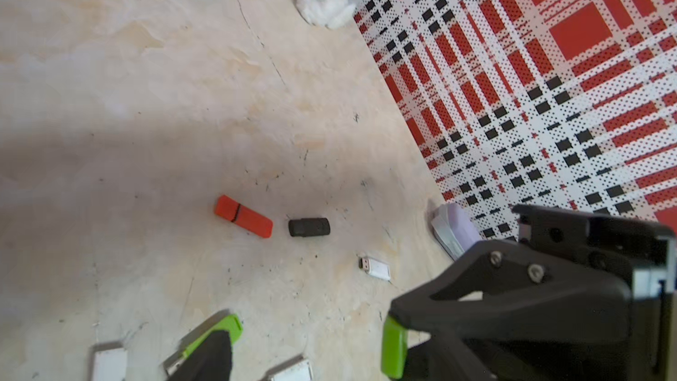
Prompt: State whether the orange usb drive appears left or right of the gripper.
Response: left

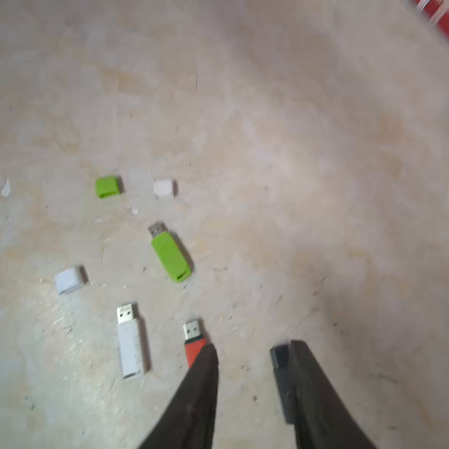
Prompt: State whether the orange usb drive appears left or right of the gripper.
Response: left

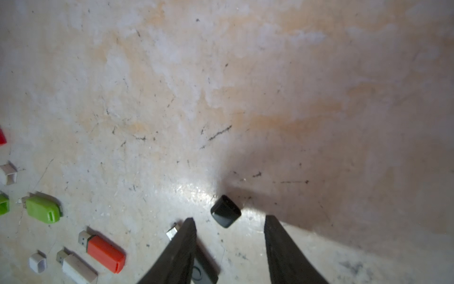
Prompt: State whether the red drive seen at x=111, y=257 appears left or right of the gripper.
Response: left

